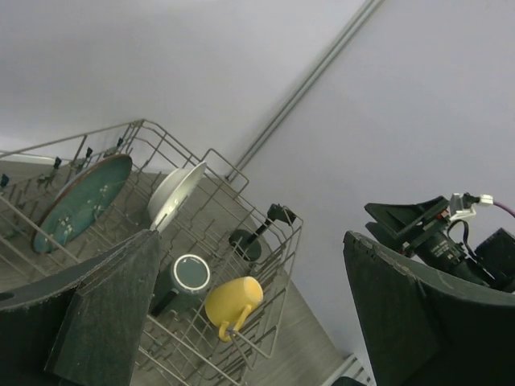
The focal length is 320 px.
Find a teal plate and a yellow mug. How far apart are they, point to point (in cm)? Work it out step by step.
Teal plate: at (88, 195), depth ≈ 56.4 cm
Yellow mug: at (231, 301), depth ≈ 61.1 cm
Difference in the image plane ≈ 32.6 cm
Depth difference = 61.1 - 56.4 = 4.7 cm
Distance = sqrt(difference in the image plane^2 + depth difference^2) = sqrt(32.6^2 + 4.7^2) = 32.9 cm
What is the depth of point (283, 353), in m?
0.761
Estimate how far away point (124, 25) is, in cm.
60.8
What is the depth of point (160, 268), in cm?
68.9
